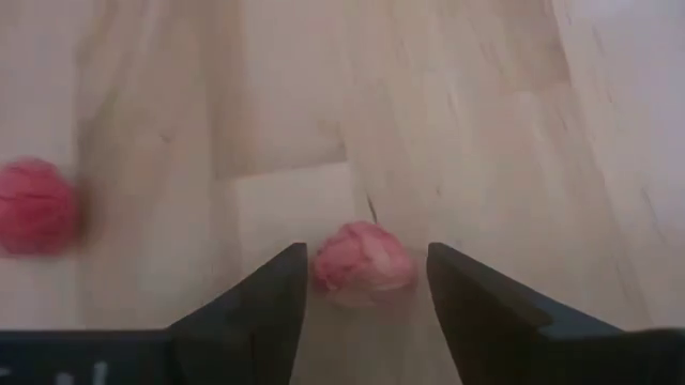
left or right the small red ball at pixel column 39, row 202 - left
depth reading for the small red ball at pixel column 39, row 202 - 3.9 inches
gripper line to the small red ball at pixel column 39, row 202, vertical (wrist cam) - 0.7 inches up
